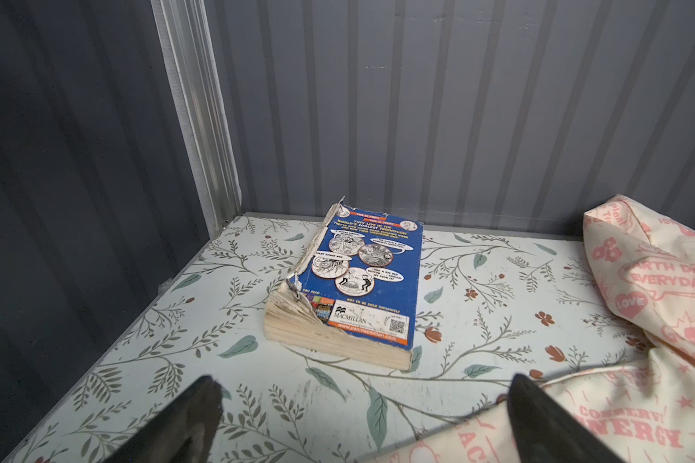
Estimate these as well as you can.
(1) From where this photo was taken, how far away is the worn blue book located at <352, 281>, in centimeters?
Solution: It's roughly 29 centimeters from the lens.
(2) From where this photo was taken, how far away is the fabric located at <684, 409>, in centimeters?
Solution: It's roughly 21 centimeters from the lens.
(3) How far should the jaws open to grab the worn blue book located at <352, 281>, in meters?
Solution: About 0.12 meters across.
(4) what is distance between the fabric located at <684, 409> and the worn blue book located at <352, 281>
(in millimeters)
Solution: The distance is about 259 millimeters.
